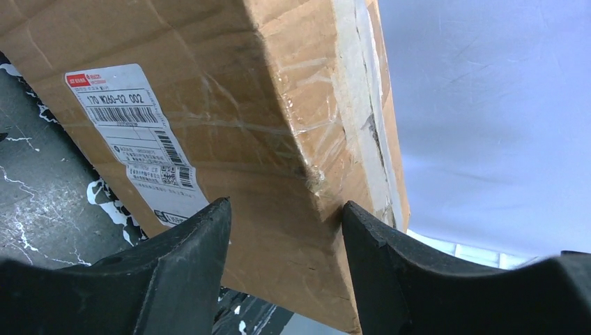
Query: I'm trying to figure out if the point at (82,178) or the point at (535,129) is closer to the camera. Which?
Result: the point at (82,178)
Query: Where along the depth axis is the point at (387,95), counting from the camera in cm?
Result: around 20.6 centimetres
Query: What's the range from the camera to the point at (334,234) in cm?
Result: around 15.0 centimetres
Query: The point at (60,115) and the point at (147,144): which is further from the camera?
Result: the point at (60,115)
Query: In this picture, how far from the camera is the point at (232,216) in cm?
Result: around 18.1 centimetres
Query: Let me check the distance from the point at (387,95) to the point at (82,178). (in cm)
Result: around 25.4 centimetres
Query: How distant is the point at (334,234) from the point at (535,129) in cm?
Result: around 57.7 centimetres
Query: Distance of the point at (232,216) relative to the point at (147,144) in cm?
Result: around 7.1 centimetres
